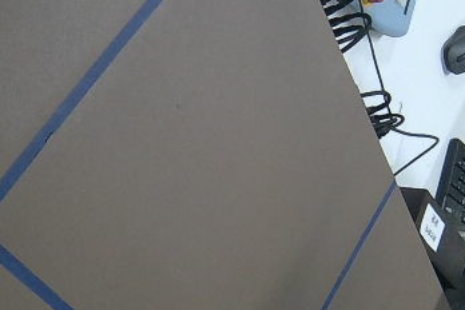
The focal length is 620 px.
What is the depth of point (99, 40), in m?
0.447
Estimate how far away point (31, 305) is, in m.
0.440
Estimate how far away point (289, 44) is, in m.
0.600
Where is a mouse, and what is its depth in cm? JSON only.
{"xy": [464, 48], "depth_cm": 105.2}
